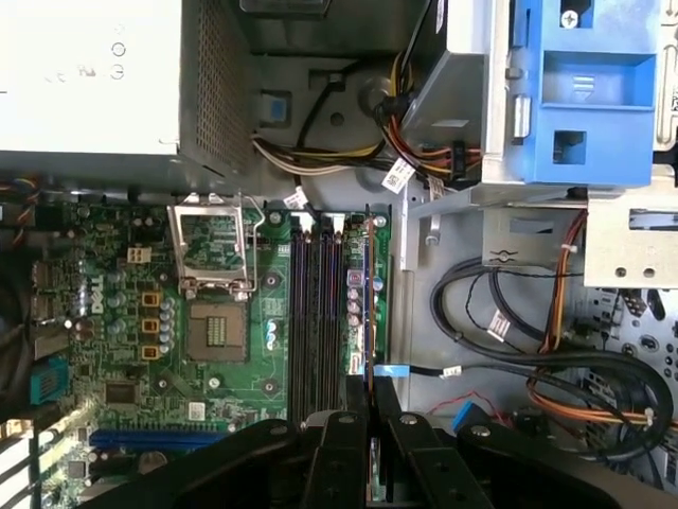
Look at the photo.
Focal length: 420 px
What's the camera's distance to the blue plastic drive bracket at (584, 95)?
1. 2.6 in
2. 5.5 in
2.
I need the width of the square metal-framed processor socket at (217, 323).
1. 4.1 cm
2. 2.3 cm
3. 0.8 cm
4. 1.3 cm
1.
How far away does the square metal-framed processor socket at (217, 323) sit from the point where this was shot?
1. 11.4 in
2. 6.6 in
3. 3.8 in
1.
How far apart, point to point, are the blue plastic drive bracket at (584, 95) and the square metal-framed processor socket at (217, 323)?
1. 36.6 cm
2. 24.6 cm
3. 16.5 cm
2.
